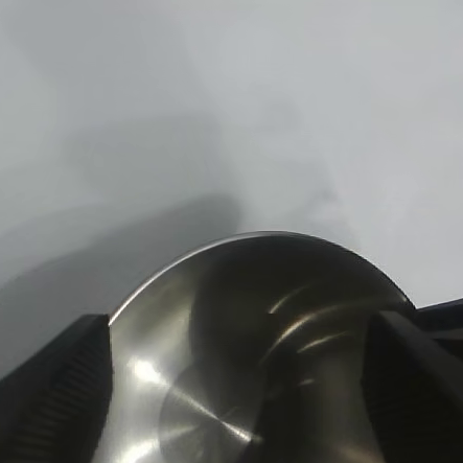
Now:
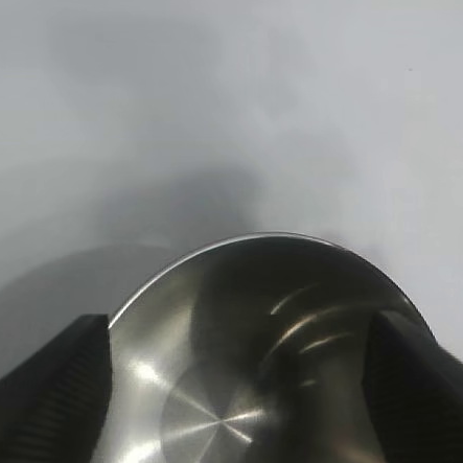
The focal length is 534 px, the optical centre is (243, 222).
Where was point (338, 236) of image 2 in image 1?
[335, 235]
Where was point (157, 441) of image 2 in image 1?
[155, 440]
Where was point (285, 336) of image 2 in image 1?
[284, 335]
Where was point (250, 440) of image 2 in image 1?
[248, 439]
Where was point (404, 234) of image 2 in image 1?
[402, 233]
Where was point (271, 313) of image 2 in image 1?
[270, 311]
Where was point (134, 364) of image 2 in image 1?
[132, 363]
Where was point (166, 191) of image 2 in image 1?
[164, 191]
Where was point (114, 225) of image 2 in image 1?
[112, 224]
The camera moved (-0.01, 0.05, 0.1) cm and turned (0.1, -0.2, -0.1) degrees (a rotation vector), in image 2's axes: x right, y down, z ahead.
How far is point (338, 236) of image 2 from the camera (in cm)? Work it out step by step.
Match in image 1: (335, 235)
Lens distortion: small
Without the rotation = (335, 235) rotated by (-0.1, 0.2, 0.1) degrees = (337, 236)
Disparity in x = 337 - 338 = -1 px, too small to triangulate
Estimated depth ~ 38.2 cm
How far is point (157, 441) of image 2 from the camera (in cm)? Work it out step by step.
Match in image 1: (155, 440)
Lens distortion: small
Without the rotation = (155, 440) rotated by (-0.1, 0.2, 0.1) degrees = (156, 441)
Disparity in x = 156 - 157 = -1 px, too small to triangulate
Estimated depth ~ 29.8 cm
